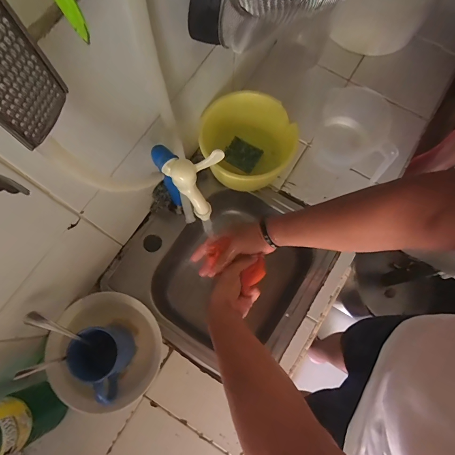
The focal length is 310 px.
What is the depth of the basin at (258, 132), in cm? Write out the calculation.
Edge pixels: (248, 90), (248, 192)
Real span: about 20.6 cm
Span in pixels = 192 - 90 = 102 px
Depth = focal length * real span / span in pixels = 310 * 20.6 / 102 = 62.6 cm
